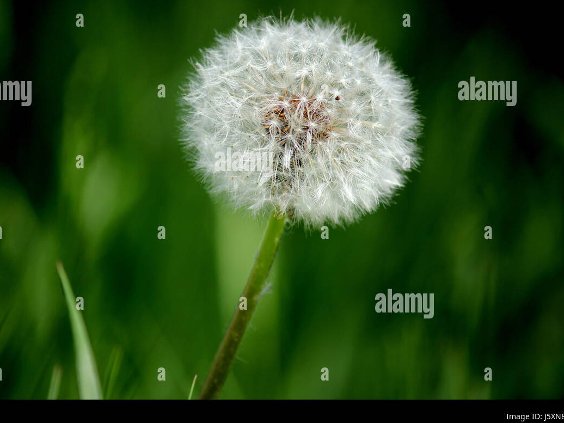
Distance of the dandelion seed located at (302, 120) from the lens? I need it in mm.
I'd say 145 mm.
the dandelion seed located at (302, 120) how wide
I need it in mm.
42 mm, roughly.
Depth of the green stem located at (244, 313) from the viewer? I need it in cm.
13.0 cm, roughly.
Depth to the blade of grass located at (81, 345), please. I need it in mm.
That's 121 mm.
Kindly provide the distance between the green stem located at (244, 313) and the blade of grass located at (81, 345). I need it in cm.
2.9 cm
